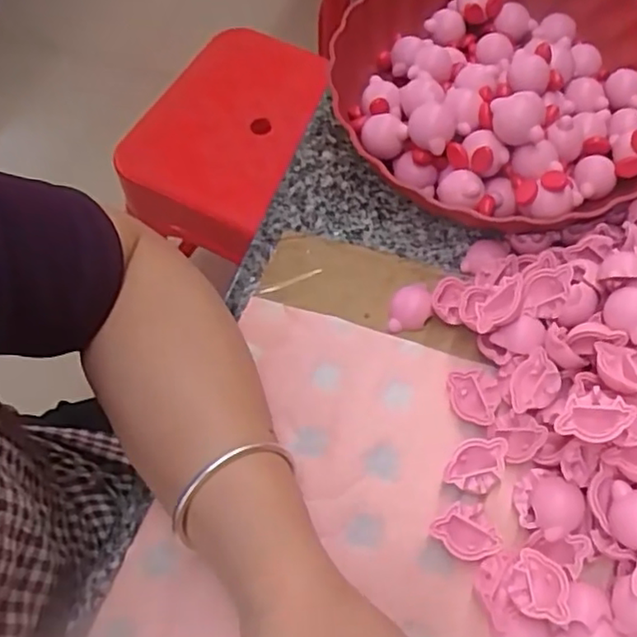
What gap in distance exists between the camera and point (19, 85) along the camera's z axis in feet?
5.056

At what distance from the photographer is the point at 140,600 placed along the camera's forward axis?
1.128 ft

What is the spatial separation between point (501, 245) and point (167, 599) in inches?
10.86

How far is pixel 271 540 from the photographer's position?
0.280 metres

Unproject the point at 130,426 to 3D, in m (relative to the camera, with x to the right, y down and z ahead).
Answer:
(-0.093, 0.054, 0.346)

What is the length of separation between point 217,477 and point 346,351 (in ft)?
0.397

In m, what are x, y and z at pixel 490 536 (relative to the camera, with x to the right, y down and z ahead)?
(0.089, 0.112, 0.327)

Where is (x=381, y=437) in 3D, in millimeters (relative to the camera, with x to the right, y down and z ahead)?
(37, 68, 370)

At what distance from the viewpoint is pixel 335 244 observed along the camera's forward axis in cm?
42.5

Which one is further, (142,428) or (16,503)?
(142,428)

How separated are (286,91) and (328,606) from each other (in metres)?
0.694

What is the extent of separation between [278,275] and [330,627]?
0.222 meters

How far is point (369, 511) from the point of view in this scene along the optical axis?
0.345 m

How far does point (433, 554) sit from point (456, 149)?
236mm

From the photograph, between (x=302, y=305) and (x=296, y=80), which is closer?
(x=302, y=305)

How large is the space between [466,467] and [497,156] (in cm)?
18.7

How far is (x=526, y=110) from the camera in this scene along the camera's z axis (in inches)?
14.37

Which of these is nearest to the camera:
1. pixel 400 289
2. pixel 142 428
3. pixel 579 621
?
pixel 579 621

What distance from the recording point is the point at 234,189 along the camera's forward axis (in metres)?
0.785

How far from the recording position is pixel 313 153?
461 millimetres

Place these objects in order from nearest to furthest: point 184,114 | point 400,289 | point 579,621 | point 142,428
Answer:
point 579,621 < point 142,428 < point 400,289 < point 184,114

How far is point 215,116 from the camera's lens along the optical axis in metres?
0.790

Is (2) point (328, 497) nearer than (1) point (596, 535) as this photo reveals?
No
